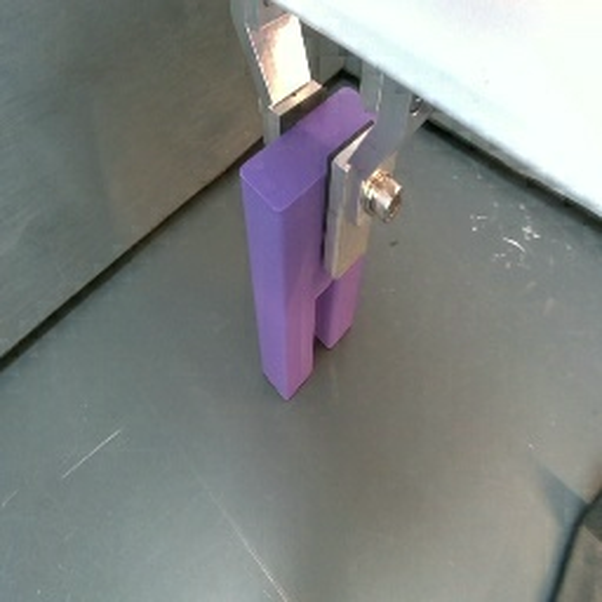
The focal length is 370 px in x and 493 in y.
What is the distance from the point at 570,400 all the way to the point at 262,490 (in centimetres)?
16.1

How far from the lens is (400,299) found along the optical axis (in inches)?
8.61

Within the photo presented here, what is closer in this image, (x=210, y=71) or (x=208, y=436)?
(x=208, y=436)

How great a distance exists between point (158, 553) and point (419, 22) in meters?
0.174

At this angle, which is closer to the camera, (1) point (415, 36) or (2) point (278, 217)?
(1) point (415, 36)

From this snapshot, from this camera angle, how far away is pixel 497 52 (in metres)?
0.060

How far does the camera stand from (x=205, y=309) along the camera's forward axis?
8.58 inches

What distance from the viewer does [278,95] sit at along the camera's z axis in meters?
0.137

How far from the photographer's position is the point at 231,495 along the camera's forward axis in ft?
0.560

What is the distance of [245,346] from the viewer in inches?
8.11

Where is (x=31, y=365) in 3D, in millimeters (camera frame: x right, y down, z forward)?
(-146, 26, 203)

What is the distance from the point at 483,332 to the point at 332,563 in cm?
12.6

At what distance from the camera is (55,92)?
0.205 m

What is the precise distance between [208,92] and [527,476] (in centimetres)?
25.5

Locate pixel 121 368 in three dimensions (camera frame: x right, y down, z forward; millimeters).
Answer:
(-95, 27, 201)

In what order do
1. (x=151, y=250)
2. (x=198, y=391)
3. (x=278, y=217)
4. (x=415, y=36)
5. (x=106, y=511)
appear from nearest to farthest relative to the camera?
(x=415, y=36) → (x=278, y=217) → (x=106, y=511) → (x=198, y=391) → (x=151, y=250)

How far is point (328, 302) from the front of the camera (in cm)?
19.5

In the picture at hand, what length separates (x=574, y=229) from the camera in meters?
0.241

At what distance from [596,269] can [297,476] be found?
8.19 inches

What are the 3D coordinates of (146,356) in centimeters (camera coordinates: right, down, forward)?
(-8.2, 2.2, 20.4)

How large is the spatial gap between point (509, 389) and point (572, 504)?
0.046 metres

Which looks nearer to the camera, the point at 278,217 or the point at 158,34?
the point at 278,217

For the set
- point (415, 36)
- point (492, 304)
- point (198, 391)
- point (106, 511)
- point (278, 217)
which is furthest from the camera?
point (492, 304)
